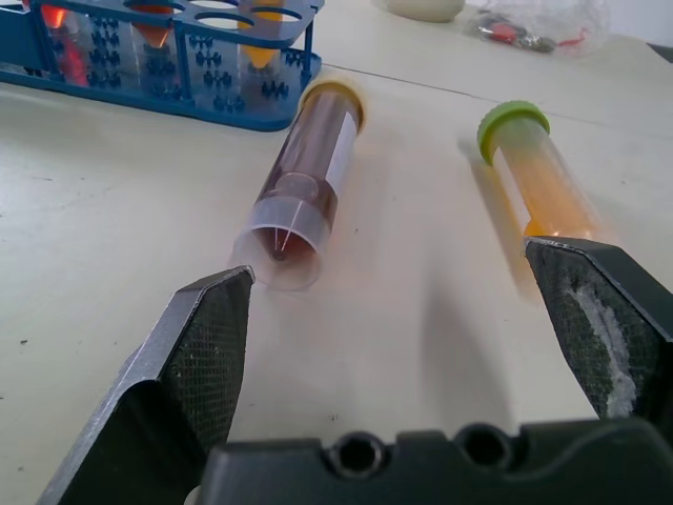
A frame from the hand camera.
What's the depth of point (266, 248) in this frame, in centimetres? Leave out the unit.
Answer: 13.6
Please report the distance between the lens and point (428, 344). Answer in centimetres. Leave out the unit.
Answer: 12.7
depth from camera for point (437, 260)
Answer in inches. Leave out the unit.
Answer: 6.2
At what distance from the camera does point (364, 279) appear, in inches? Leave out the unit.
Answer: 5.6
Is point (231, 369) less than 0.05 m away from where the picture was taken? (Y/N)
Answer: N
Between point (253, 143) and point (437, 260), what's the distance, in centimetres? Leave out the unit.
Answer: 11.0
